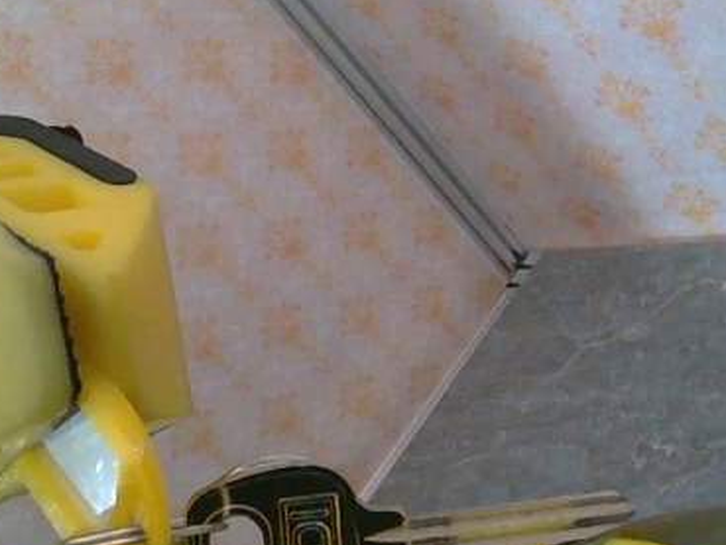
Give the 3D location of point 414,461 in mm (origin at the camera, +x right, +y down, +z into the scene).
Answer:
(51, 189, 765)

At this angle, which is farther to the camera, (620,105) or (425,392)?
(425,392)

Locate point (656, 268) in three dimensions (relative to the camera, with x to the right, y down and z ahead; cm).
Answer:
(27.7, -0.4, 71.8)

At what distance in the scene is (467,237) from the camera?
0.940 m

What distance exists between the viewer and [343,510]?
0.339 feet

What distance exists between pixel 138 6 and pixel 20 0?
0.106 m

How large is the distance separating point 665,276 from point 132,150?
0.521m

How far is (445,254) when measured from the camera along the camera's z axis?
3.041ft

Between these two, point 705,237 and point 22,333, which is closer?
point 22,333

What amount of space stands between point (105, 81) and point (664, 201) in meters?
0.542

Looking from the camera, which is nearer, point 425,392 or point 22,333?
point 22,333

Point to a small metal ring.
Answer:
(103, 544)

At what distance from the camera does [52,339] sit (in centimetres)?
7.2

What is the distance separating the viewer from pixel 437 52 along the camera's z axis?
0.763 m

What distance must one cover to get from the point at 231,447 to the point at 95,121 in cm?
35.3

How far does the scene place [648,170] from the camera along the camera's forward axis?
696 millimetres

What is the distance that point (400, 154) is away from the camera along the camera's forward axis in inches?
35.21

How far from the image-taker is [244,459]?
0.811m
